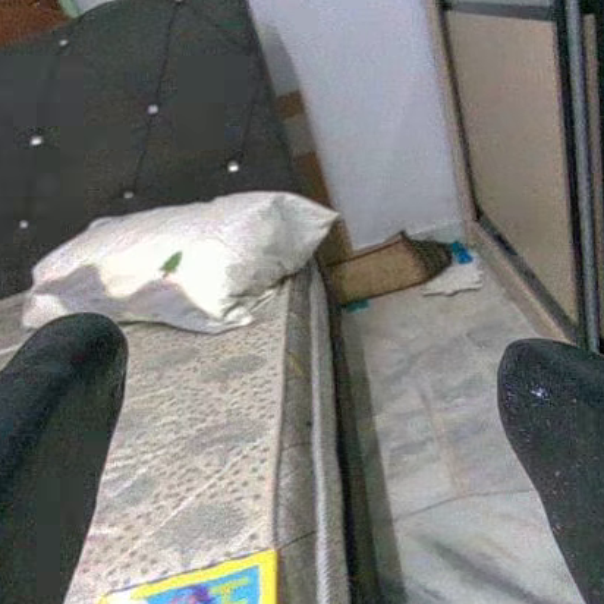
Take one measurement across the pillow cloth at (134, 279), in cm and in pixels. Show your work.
Real size ≈ 63.0 cm
Endpoints: (27, 300), (315, 246)
Size in the image = √((315 − 27)² + (300 − 246)²) = 293 px
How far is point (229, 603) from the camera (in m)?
0.538
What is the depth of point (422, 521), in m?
1.057
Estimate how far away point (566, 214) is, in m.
1.030
